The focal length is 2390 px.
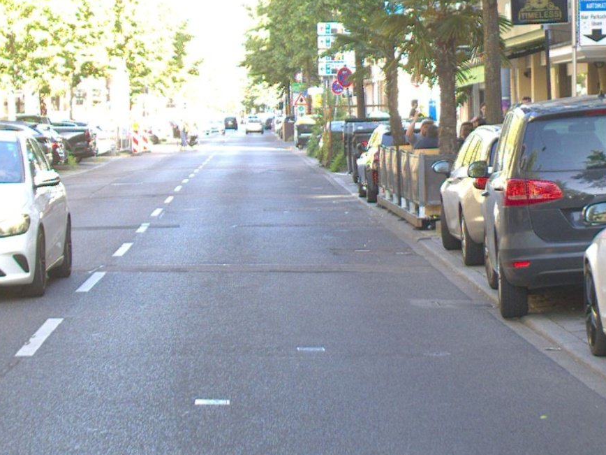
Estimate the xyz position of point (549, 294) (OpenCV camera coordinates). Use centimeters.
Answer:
(192, 52, 1860)

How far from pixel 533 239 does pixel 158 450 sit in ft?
25.6

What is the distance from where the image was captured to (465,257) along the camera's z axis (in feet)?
87.5

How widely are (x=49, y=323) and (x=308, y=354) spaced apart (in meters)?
3.13

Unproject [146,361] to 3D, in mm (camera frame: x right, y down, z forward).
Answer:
(-1019, 863, 15549)

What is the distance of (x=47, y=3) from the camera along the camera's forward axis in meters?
78.5

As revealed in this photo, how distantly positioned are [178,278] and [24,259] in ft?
8.11

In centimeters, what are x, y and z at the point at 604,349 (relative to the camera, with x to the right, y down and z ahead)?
(202, 81, 1602)

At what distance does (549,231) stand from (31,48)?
61989 mm

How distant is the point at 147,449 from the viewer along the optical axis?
11365mm

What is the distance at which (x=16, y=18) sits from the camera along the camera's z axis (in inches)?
3074

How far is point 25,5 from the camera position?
7884 cm

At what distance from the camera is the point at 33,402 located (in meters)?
13.3

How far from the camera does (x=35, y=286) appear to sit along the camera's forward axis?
22.8m

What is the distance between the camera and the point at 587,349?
16415 mm

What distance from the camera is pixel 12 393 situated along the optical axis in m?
13.7
